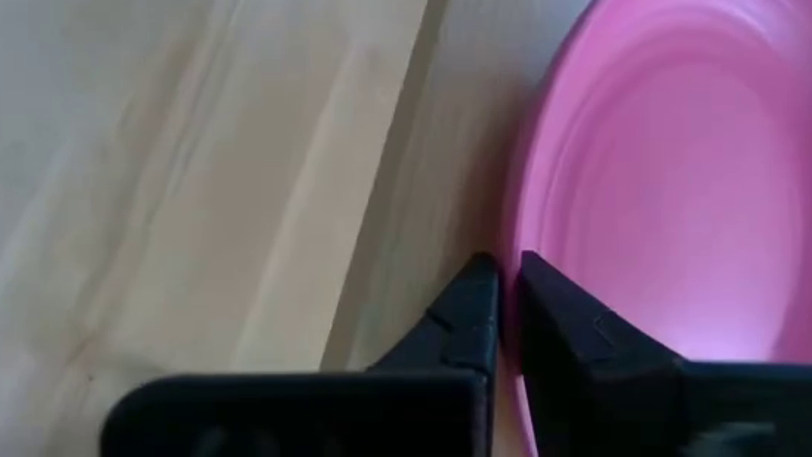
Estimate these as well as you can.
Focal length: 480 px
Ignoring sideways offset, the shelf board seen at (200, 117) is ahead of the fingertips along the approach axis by 11.5 cm.
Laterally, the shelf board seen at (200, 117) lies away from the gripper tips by 12.7 cm to the left.
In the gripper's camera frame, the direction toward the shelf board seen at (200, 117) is up.
